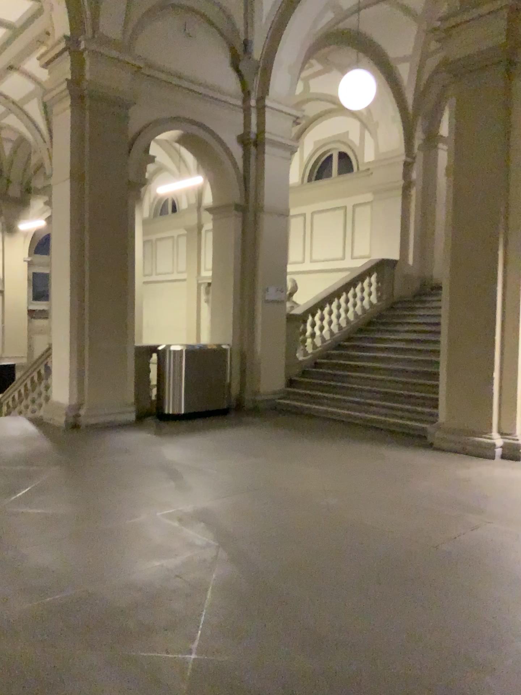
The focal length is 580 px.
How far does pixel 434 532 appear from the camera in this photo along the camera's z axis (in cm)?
379

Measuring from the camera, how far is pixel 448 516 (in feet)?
13.4

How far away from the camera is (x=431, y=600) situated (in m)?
2.88

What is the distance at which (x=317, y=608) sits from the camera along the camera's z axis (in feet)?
9.06

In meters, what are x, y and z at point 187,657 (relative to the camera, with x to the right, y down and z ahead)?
(-0.29, 1.29, 2.36)

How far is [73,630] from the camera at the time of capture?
2.53 metres

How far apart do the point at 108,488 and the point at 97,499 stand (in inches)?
10.5

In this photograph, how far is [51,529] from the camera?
371cm

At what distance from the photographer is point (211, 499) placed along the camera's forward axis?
14.3 ft

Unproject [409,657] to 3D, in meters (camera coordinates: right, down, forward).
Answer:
(0.62, 1.31, 2.40)

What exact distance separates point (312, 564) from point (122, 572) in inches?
41.1

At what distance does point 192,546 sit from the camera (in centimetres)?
349

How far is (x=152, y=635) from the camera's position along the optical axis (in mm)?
2512

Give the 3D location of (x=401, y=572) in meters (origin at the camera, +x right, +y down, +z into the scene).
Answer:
(0.78, 1.28, 3.18)
